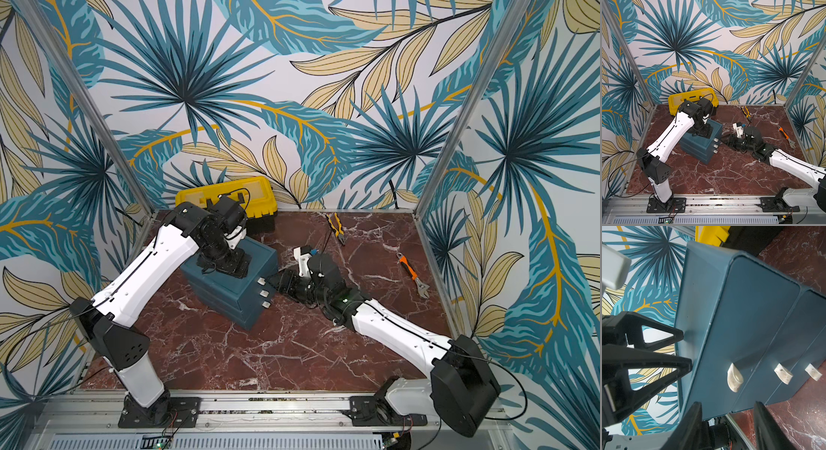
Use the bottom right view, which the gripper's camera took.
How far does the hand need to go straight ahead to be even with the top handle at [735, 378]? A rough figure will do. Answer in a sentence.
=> The approach-axis offset between the TCP and the top handle at [735, 378] is 3 centimetres.
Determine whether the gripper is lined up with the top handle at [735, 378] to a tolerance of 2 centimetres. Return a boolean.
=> true
